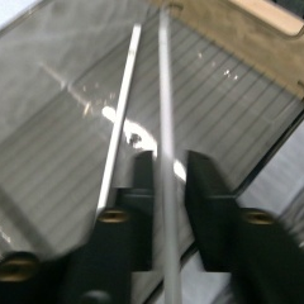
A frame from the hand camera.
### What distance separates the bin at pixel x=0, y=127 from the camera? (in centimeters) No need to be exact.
20

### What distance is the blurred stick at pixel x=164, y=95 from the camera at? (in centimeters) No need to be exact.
22

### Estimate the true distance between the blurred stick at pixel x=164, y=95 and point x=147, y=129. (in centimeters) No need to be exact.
3

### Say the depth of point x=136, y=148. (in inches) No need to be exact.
8

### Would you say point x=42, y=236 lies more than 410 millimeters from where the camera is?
no

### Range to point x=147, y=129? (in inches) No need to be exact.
8

